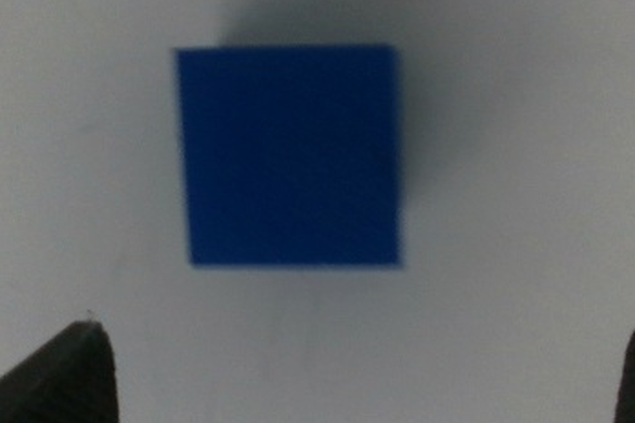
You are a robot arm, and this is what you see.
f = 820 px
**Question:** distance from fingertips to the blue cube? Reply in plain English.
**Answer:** From the fingertips, the distance to the blue cube comes to 8.2 centimeters.

